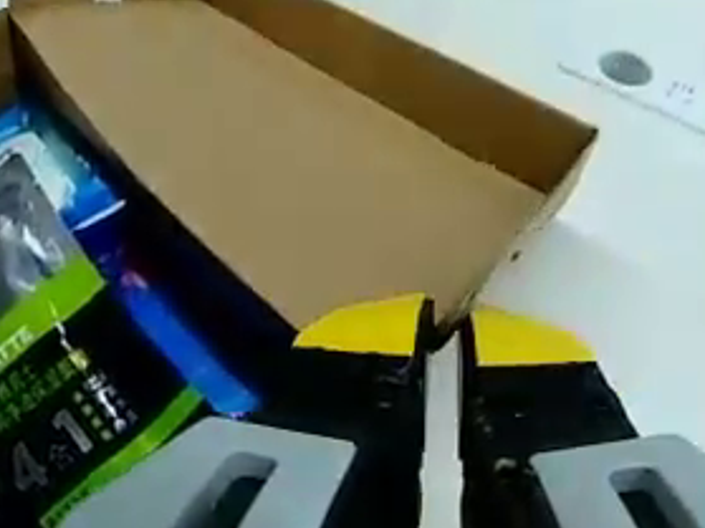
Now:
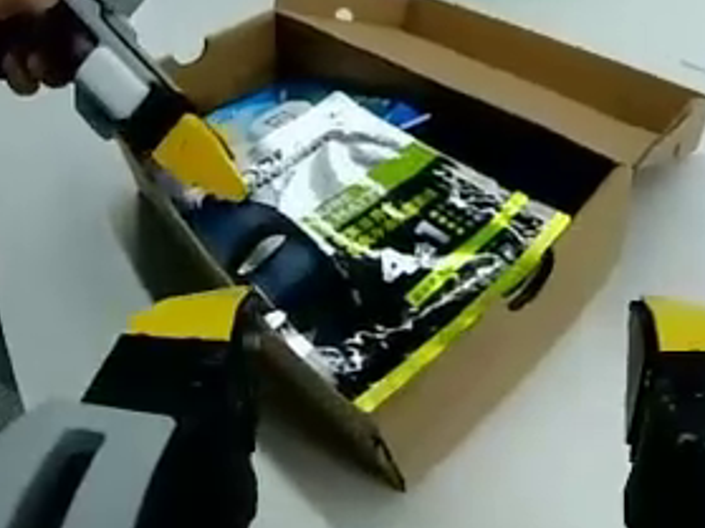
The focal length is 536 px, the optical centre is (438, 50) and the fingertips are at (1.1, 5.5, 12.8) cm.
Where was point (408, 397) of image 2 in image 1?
out of view
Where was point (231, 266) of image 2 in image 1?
out of view
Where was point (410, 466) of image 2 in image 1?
out of view
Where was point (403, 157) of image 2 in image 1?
[56, 288]
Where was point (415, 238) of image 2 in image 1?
[52, 436]
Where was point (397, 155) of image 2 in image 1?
[50, 283]
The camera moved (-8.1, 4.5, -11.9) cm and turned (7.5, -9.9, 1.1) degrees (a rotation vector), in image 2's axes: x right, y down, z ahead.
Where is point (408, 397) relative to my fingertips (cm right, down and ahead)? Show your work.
In image 1: out of view, so can't triangulate
Estimated depth ≈ 14.0 cm
Right of the camera ≈ -0.9 cm
Down from the camera ≈ 10.7 cm
Offset = (right, down, depth) - fingertips = (-0.9, 10.7, 14.0) - (1.1, 5.5, 12.8) = (-2.0, 5.2, 1.2) cm
Is that point where the fingertips would close? no
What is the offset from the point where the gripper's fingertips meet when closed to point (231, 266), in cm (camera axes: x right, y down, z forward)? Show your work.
In image 1: out of view, so can't triangulate
Estimated depth ≈ 20.4 cm
Right of the camera ≈ -8.9 cm
Down from the camera ≈ 9.3 cm
Offset = (right, down, depth) - fingertips = (-8.9, 9.3, 20.4) - (1.1, 5.5, 12.8) = (-10.0, 3.8, 7.6) cm
Is that point where the fingertips would close? no
